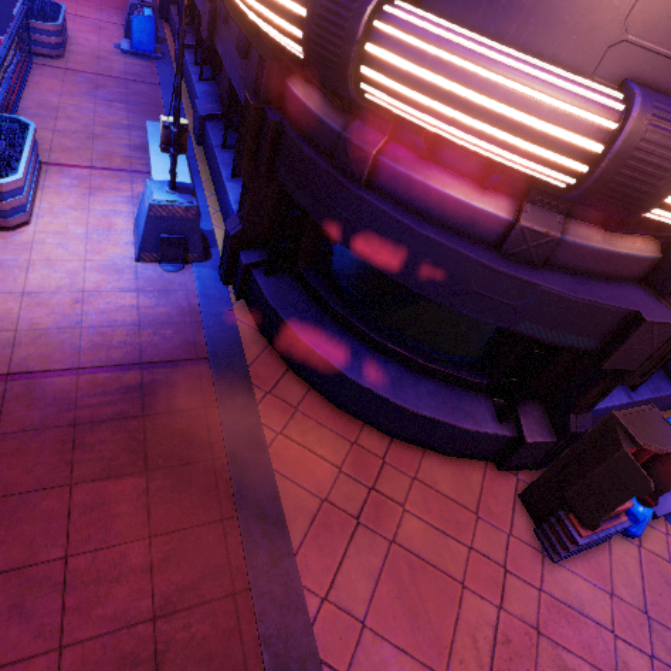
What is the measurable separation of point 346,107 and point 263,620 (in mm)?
5153

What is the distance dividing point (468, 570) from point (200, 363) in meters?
4.15

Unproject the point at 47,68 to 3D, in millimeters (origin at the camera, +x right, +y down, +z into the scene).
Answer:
(-7258, -6770, 11097)

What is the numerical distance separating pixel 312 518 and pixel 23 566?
2690mm

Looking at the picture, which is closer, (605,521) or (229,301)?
(605,521)

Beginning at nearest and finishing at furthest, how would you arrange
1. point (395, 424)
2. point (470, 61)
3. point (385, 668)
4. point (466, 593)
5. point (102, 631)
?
1. point (470, 61)
2. point (102, 631)
3. point (385, 668)
4. point (466, 593)
5. point (395, 424)

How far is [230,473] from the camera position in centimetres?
538

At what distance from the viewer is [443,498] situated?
19.4 feet

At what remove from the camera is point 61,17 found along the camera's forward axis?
37.8 ft

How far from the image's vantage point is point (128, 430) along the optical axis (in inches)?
213

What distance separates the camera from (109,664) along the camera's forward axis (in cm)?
407

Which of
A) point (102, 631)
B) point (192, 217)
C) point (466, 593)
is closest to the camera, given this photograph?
point (102, 631)

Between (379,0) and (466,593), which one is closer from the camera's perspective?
(379,0)

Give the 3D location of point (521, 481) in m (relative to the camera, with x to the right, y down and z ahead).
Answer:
(2.59, 1.99, 6.43)

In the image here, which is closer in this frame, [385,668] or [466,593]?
[385,668]

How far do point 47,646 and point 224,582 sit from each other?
143 cm

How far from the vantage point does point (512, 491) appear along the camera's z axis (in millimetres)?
6280

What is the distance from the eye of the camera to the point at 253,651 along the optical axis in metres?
4.37

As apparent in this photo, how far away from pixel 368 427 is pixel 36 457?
381 centimetres

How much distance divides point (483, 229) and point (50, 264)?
615 centimetres

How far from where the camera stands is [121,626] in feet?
13.9

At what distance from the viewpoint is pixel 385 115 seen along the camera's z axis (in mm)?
4113

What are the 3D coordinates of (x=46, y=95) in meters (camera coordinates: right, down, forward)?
(-6.63, -5.54, 10.15)
